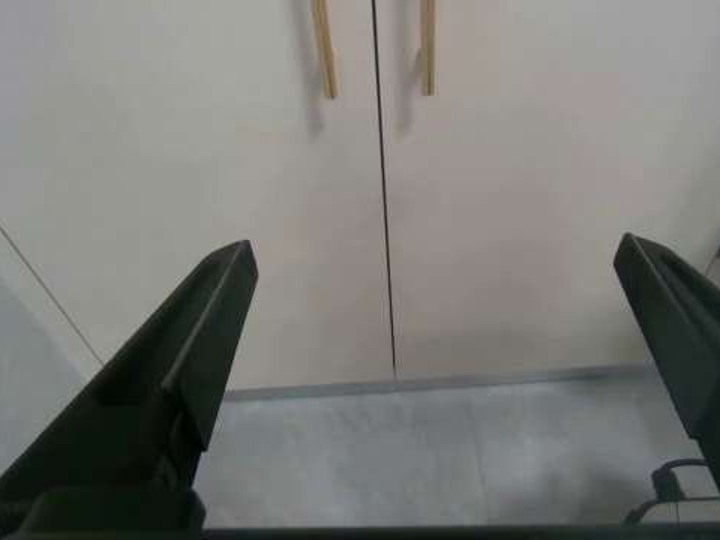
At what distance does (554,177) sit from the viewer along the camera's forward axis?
0.472m

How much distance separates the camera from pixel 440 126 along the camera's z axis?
0.438 meters

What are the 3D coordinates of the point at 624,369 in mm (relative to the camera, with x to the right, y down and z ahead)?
(437, 165, 776)

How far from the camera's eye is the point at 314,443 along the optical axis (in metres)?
0.733

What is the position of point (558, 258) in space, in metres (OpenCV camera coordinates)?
(0.224, -0.013, 0.541)

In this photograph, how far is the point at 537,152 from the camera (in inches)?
17.86

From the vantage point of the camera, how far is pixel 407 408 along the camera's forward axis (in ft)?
2.504

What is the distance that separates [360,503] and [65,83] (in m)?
0.585

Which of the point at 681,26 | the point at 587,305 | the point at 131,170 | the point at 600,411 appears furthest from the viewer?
the point at 600,411

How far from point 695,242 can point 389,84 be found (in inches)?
15.58

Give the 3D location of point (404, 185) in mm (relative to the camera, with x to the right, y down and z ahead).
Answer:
(43, -82, 474)

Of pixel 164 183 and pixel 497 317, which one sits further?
pixel 497 317

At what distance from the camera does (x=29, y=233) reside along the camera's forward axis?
52.1 centimetres

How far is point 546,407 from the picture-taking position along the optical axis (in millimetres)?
751

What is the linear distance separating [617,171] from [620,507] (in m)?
0.470

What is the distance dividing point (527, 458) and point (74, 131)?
0.676m

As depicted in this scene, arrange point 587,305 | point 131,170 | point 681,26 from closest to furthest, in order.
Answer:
point 681,26
point 131,170
point 587,305

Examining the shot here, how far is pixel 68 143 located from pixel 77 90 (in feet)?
0.181

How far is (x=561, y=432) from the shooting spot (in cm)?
71.9

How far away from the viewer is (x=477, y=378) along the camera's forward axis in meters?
0.772

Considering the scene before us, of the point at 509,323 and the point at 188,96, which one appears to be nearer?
the point at 188,96

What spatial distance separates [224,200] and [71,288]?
23.0cm

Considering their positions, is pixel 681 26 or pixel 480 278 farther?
pixel 480 278
